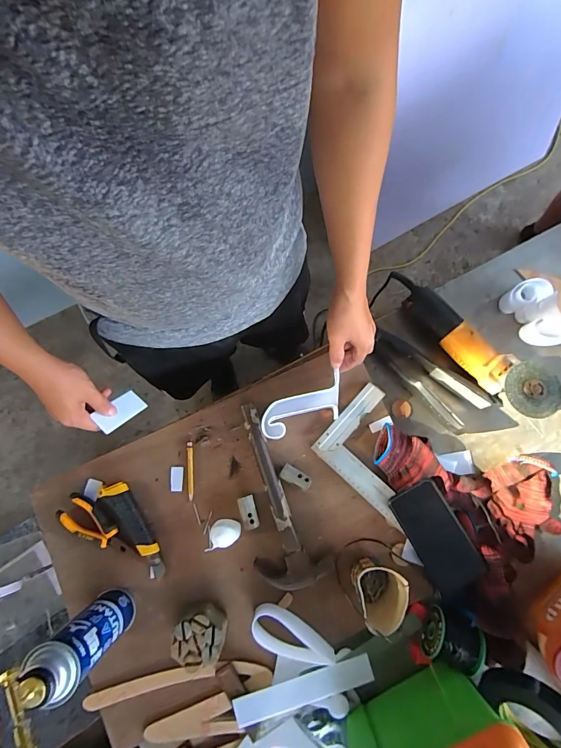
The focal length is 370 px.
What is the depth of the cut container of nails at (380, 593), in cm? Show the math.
Edges: (363, 558), (389, 636)
Actual size across the view: about 12.0 cm
Apparent size = sqrt((389 - 363)^2 + (636 - 558)^2) = 82 px
Distance = focal length * actual size / apparent size = 370 * 12.0 / 82 = 54.1 cm
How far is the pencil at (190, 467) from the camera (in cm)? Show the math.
Edges: (190, 441), (190, 501)
Actual size across the view: about 10.0 cm
Apparent size = 501 - 441 = 60 px
Distance = focal length * actual size / apparent size = 370 * 10.0 / 60 = 61.7 cm
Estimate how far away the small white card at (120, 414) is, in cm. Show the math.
Edges: (97, 427), (140, 397)
Actual size across the view: about 8.2 cm
Apparent size = sqrt((140 - 97)^2 + (427 - 397)^2) = 52 px
Distance = focal length * actual size / apparent size = 370 * 8.2 / 52 = 58.3 cm
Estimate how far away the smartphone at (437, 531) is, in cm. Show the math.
Edges: (407, 489), (468, 586)
Actual size across the view: about 17.9 cm
Apparent size = sqrt((468 - 407)^2 + (586 - 489)^2) = 115 px
Distance = focal length * actual size / apparent size = 370 * 17.9 / 115 = 57.6 cm
